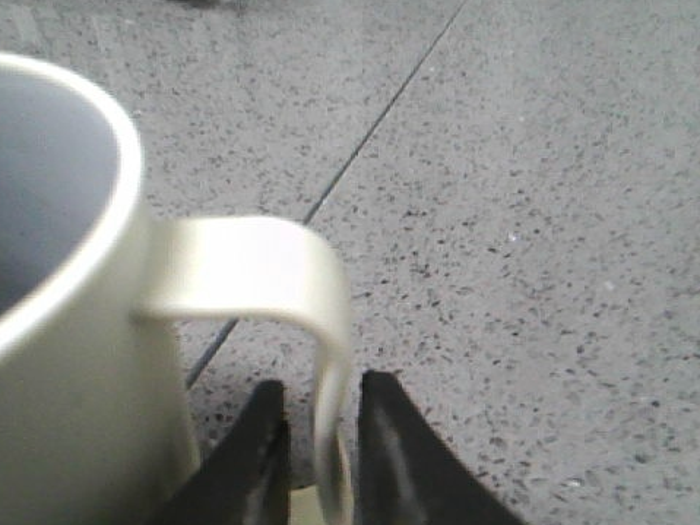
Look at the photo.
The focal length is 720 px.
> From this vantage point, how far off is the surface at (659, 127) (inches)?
~10.6in
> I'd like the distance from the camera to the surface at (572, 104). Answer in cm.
~28.3cm
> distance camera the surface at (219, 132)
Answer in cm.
~27.3cm
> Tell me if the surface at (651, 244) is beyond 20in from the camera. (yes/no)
No
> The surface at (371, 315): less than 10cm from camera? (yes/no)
No
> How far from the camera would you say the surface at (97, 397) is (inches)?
~3.2in
